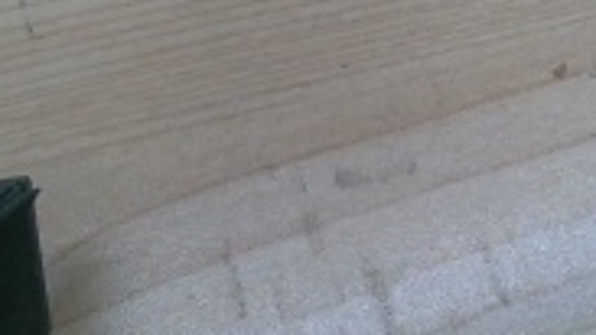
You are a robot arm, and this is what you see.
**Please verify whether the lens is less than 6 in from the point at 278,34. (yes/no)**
Yes

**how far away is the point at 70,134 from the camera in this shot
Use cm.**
11.3

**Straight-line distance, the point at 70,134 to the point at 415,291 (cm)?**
5.9

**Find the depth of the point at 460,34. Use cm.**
11.9

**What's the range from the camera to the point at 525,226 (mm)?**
104

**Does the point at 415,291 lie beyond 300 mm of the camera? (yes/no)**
No

